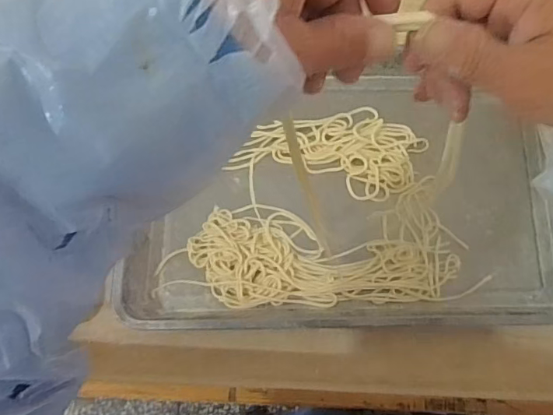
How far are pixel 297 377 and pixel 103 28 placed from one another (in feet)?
1.674

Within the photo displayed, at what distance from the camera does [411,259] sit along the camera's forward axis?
0.629 m

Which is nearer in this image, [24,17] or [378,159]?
[24,17]

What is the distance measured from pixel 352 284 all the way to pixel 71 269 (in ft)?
1.529

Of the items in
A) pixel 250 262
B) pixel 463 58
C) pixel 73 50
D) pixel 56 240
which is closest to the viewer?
pixel 73 50

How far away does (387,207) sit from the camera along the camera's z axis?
65.5cm

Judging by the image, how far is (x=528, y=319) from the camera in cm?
56.4

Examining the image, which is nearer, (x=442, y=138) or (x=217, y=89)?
(x=217, y=89)

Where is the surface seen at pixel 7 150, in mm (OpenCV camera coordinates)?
(-85, -18, 167)

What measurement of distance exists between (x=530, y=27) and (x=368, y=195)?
1.503 ft

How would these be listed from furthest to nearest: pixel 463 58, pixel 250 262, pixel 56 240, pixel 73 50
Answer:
pixel 250 262
pixel 463 58
pixel 56 240
pixel 73 50

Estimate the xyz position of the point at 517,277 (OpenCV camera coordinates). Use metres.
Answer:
(0.319, 0.093, 0.612)

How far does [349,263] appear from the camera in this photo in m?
0.633

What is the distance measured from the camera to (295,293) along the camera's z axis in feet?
2.036

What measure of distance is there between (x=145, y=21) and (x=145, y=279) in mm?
509

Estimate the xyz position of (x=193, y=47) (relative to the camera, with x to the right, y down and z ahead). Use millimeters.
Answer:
(-28, -55, 176)

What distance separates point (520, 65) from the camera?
0.207m

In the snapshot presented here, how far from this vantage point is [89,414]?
4.351ft

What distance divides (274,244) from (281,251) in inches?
0.55

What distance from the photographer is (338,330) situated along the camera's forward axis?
61.3 cm

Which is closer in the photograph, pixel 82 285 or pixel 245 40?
pixel 245 40

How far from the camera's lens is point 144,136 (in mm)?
179

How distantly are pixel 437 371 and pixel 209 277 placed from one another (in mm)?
308
